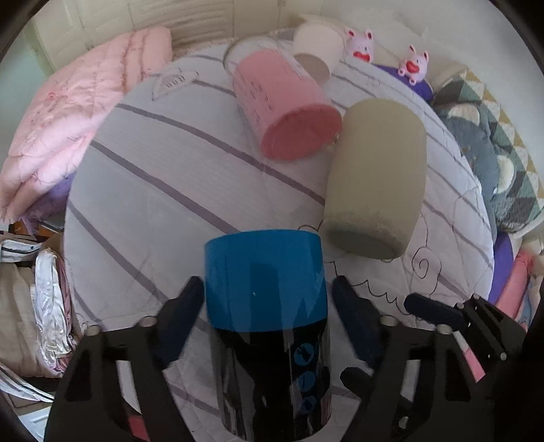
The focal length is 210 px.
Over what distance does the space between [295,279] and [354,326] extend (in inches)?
1.36

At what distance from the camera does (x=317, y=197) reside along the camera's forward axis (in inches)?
6.26

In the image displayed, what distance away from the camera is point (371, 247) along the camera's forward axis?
0.116m

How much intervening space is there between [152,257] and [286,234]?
0.102m

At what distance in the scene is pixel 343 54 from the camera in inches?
9.87

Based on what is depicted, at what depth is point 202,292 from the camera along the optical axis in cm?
10.3

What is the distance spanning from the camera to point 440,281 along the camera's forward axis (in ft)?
0.466

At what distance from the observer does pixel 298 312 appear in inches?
3.11

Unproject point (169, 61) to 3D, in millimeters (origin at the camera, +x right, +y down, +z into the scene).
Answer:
(-407, -671, 601)

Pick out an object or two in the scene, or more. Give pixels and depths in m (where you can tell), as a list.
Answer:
- round striped table (163, 163): 0.155 m
- beige cup (374, 177): 0.103 m
- white cup (316, 48): 0.165 m
- pink-filled glass jar (282, 102)
- blue-and-black cup (272, 326): 0.075 m

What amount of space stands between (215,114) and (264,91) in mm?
72

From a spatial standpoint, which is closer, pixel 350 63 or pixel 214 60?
pixel 214 60

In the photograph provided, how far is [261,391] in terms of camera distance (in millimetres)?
65

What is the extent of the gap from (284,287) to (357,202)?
6.0cm

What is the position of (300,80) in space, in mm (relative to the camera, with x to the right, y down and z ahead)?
(22, -99, 119)

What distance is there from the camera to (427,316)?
110 millimetres

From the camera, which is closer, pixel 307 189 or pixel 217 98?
pixel 307 189

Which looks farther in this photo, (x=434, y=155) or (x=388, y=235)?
(x=434, y=155)
